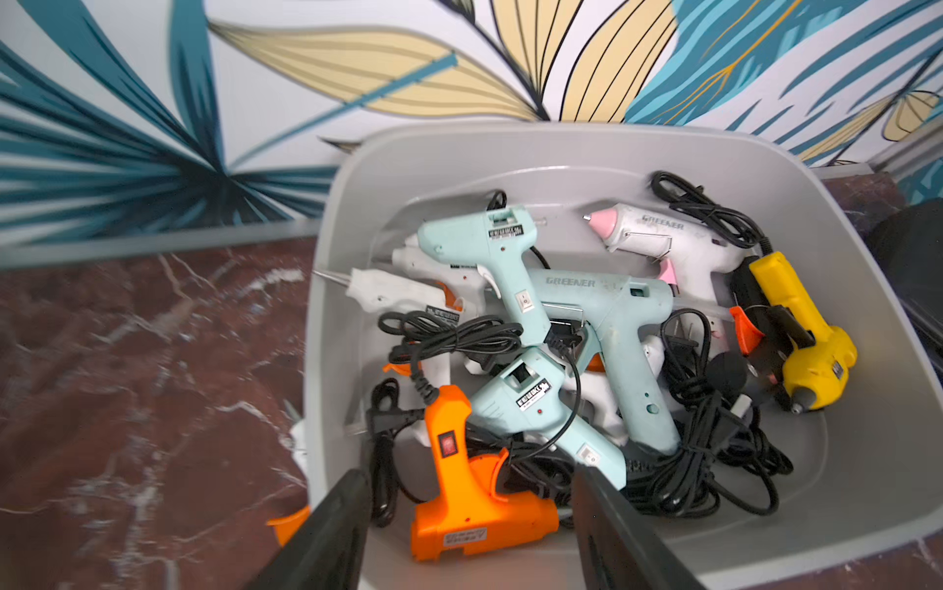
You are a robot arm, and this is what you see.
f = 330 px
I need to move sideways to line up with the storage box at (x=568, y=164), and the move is ten centimetres to the right.
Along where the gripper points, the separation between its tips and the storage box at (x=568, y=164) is thirty centimetres.
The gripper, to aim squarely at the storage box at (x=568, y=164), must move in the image up.
